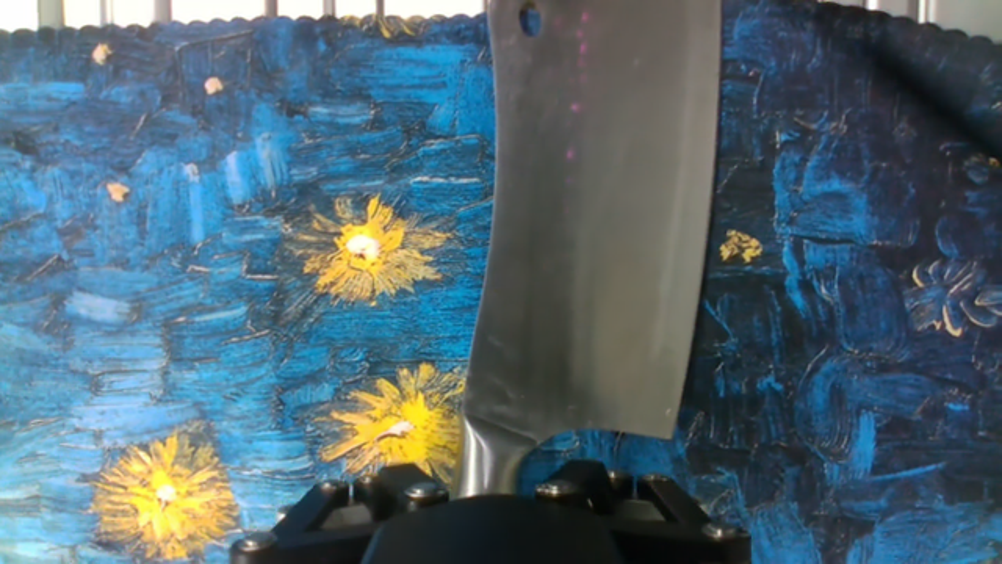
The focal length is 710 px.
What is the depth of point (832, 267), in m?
0.27
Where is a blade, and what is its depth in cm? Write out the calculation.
Position in the image: (606, 83)
Edge pixels: (491, 241), (703, 255)
Apparent span = sqrt((703 - 491)**2 + (255 - 241)**2) = 212 px
Actual span ~ 8.1 cm
Depth = focal length * actual span / apparent span = 710 * 8.1 / 212 = 27.1 cm
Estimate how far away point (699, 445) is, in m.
0.27
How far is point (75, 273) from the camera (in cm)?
26.0
